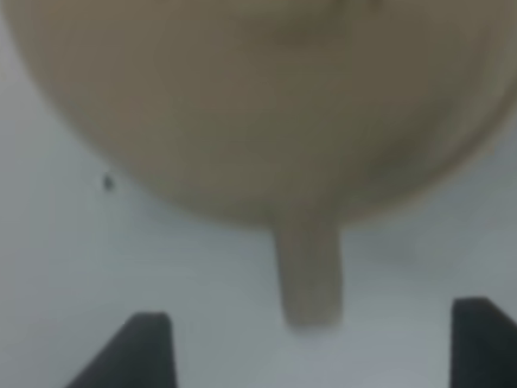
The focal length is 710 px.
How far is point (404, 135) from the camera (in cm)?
15.9
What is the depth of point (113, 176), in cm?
16.5
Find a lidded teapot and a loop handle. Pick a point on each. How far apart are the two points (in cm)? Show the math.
Lidded teapot: pixel (276, 24), depth ≈ 15.4 cm
Loop handle: pixel (308, 278), depth ≈ 16.9 cm
Offset across the image ≈ 5.8 cm
Depth offset = 16.9 - 15.4 = 1.5 cm
Distance = √(offset across the image² + depth offset²) = √(5.8² + 1.5²) = 6.0 cm
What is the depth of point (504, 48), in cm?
15.5
